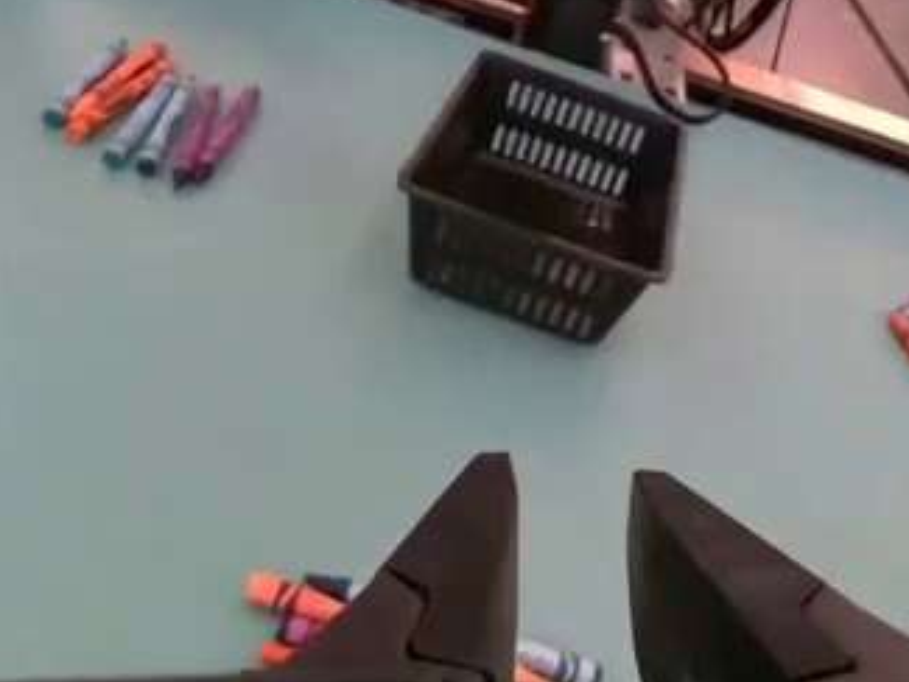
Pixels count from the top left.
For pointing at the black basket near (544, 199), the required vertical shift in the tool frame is down.
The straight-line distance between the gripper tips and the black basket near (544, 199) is 38 centimetres.
